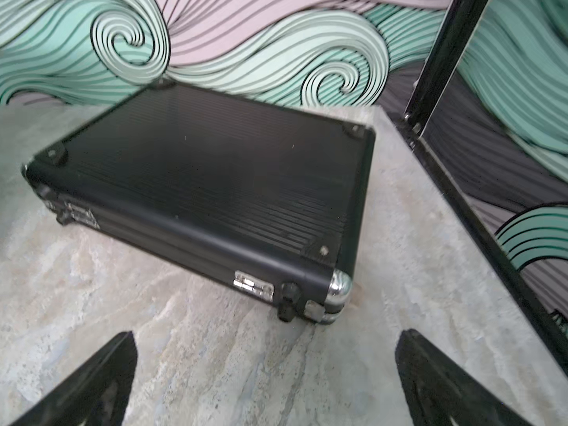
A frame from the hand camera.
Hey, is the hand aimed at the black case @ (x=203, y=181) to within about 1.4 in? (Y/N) N
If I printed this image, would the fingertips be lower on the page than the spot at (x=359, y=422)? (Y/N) N
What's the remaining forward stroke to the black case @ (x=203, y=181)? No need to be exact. 6 in
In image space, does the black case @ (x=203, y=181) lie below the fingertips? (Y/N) N
